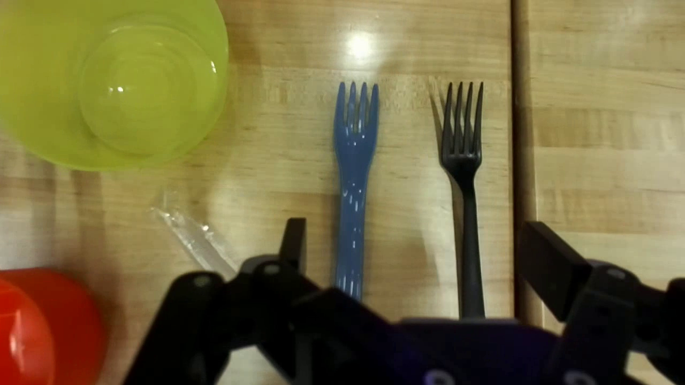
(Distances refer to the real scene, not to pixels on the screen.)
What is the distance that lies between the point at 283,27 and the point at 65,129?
14.2cm

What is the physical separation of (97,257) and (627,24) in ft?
1.183

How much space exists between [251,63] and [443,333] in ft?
0.678

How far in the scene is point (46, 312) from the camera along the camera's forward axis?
188 mm

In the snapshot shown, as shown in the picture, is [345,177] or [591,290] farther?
[345,177]

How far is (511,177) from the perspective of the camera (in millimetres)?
245

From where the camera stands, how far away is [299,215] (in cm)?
23.4

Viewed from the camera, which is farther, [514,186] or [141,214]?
[514,186]

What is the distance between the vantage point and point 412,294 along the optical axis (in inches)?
9.12

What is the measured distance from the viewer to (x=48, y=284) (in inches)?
8.00

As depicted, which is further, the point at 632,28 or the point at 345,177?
the point at 632,28

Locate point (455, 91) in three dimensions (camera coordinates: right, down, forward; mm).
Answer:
(70, -64, 247)

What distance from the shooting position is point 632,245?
0.240m

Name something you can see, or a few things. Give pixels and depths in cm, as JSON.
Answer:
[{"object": "orange pot", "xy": [59, 326], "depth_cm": 18.8}]

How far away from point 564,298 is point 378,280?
117 mm

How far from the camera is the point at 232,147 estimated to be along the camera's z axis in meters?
0.238

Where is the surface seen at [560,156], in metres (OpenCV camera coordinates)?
(0.136, -0.022, 0.245)

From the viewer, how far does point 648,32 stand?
0.842ft
